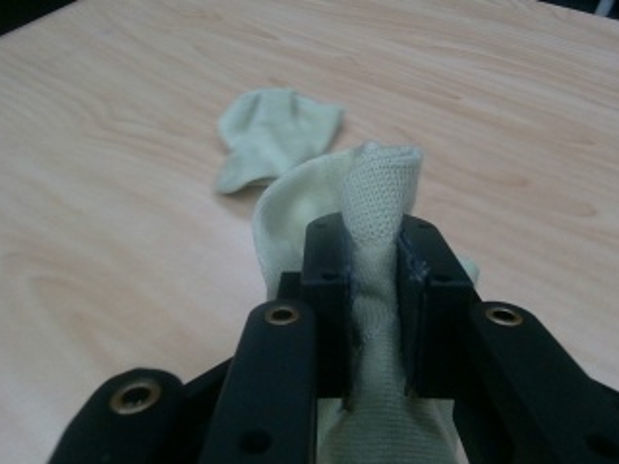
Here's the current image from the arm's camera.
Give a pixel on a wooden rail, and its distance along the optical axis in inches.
I can't answer that: there isn't a wooden rail in the photo.

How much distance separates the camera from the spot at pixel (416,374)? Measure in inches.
3.1 in.

